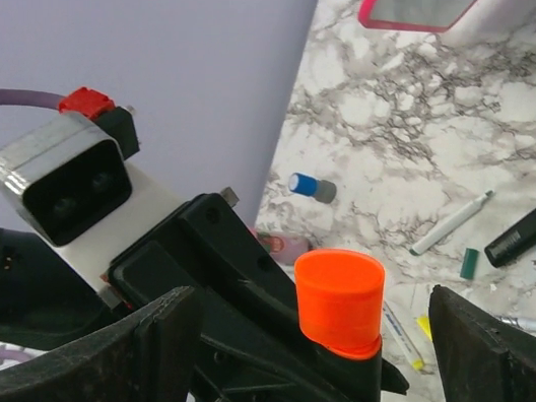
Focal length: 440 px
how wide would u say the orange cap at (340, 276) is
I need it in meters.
0.025 m
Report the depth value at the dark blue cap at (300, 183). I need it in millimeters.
598 mm
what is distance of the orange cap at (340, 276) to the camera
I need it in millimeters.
127 mm
